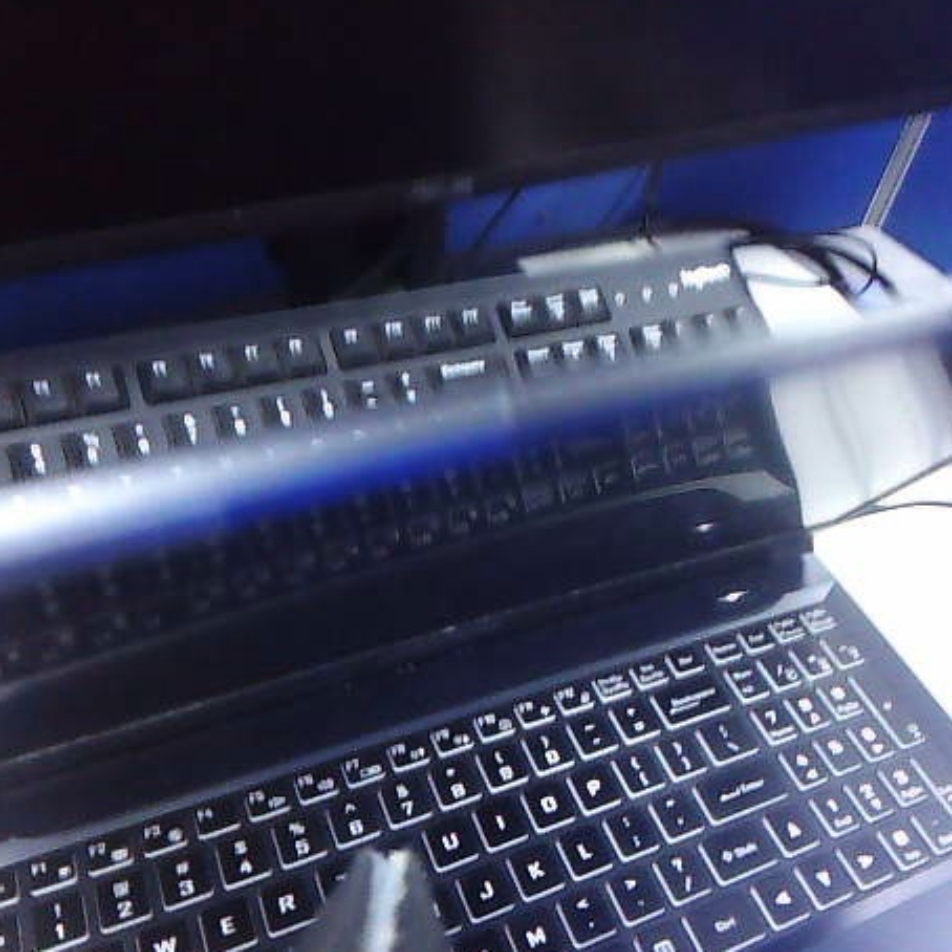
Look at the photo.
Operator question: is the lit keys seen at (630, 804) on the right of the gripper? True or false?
True
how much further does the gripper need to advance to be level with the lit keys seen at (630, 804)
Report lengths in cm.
The lit keys seen at (630, 804): 17.5 cm.
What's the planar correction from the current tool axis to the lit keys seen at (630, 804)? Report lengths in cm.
Shift 6.1 cm right and 18.3 cm down.
